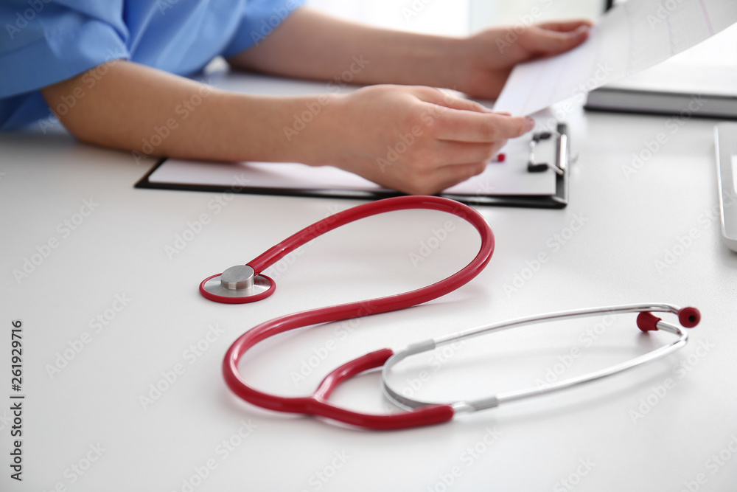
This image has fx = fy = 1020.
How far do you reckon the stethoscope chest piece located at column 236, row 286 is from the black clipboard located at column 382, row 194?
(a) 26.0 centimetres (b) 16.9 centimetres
(b)
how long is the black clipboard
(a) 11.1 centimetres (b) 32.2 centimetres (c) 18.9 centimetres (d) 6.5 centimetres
(b)
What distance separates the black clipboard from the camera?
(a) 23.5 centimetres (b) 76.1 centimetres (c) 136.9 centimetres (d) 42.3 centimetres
(b)
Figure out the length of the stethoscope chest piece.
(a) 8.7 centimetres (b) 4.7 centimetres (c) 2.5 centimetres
(b)
